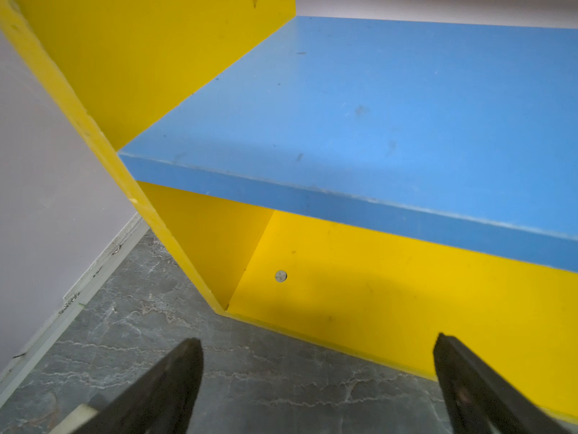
distance camera point (65, 340)
Give it in inches. Digits only.
Answer: 8.0
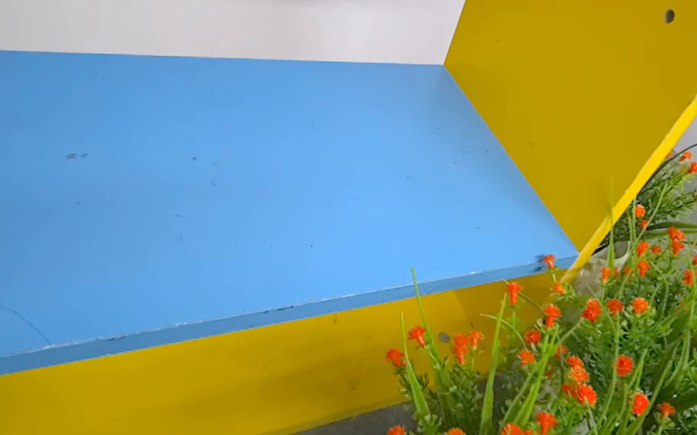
distance camera point (612, 102)
Give it in inches. Digits only.
Answer: 11.2
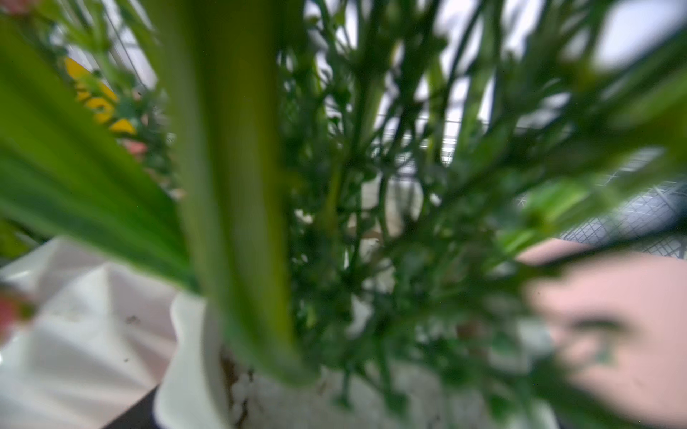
distance camera point (533, 401)
Give it in inches. Digits only.
Answer: 2.5
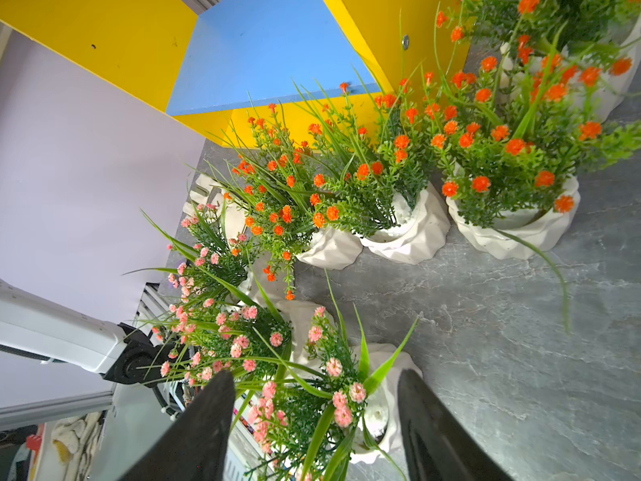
distance camera point (531, 101)
Give it in inches. Digits only.
Answer: 5.6
